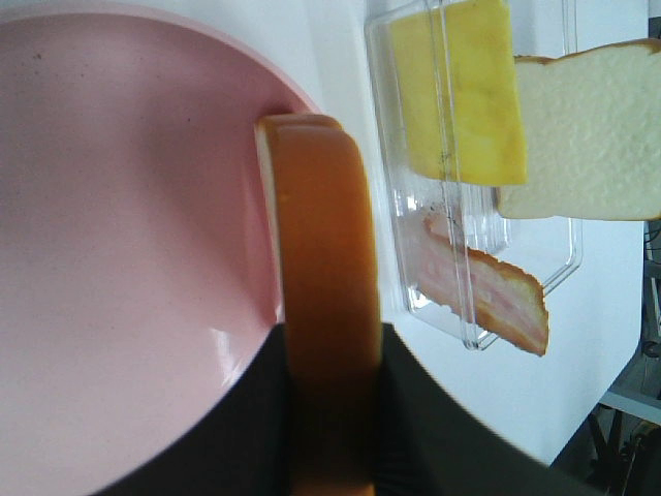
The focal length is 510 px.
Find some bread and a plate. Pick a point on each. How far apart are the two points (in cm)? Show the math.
Bread: at (591, 103), depth ≈ 29.6 cm
Plate: at (140, 295), depth ≈ 19.7 cm
Gap in the image plane ≈ 24.3 cm
Depth gap = 29.6 - 19.7 = 9.9 cm
Straight-line distance = sqrt(gap in the image plane^2 + depth gap^2) = sqrt(24.3^2 + 9.9^2) = 26.2 cm
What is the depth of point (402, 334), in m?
0.319
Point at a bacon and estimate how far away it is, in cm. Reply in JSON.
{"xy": [508, 297], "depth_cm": 24.5}
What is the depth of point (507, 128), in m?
0.221
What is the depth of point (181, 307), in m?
0.209
